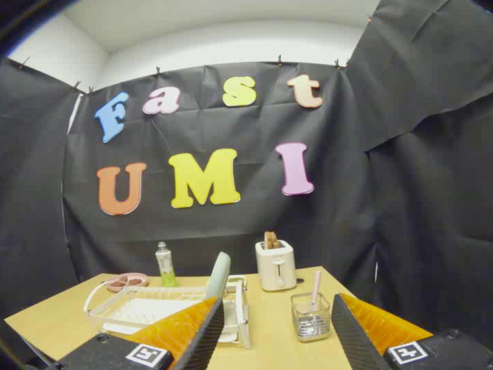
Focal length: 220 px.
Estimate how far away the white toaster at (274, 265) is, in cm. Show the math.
True span ~ 12.9 cm
Endpoints: (257, 267), (294, 263)
Span in pixels = sqrt((294 - 257)**2 + (267 - 263)**2) = 37 px
Distance from the camera = focal length * true span / span in pixels = 220 * 12.9 / 37 = 76.7 cm
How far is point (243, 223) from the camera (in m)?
1.090
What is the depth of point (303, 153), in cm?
113.9
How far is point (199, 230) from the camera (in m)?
1.060
